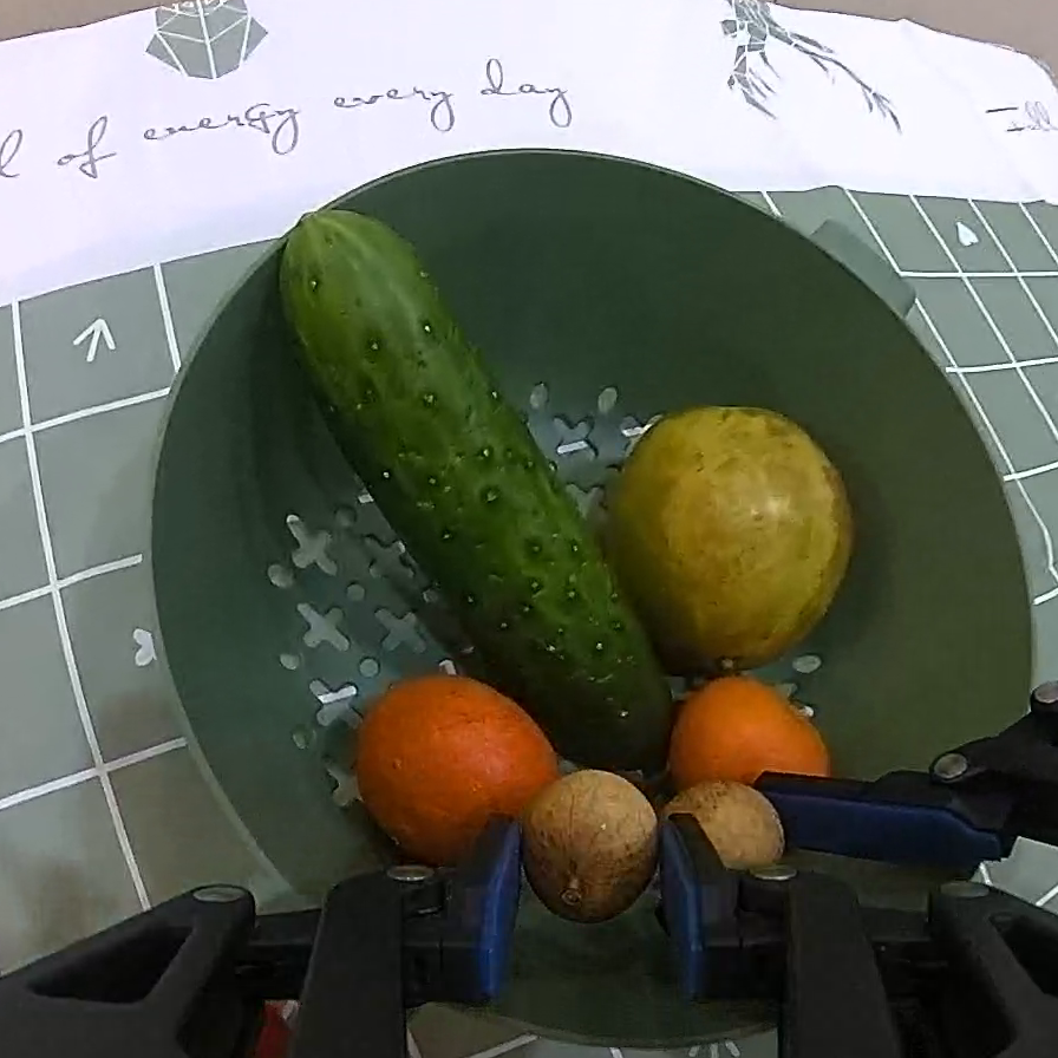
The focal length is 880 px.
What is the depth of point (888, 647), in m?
0.23
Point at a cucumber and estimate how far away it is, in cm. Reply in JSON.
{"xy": [468, 489], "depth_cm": 17.3}
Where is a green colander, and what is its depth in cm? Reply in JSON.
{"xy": [949, 406], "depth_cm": 21.0}
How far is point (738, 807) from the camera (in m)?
0.17
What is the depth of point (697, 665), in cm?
22.3
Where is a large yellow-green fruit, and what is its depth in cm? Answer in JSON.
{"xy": [727, 539], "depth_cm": 20.3}
